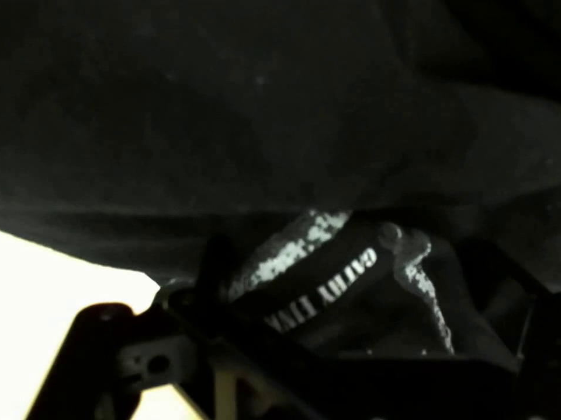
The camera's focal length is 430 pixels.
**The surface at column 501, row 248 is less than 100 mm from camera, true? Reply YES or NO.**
NO

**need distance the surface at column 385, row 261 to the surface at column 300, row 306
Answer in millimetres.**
32

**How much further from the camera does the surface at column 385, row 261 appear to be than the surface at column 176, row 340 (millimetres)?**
33

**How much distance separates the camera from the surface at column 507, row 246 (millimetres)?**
162

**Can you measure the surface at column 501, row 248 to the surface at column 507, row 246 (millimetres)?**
2

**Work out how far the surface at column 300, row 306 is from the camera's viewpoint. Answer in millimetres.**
138

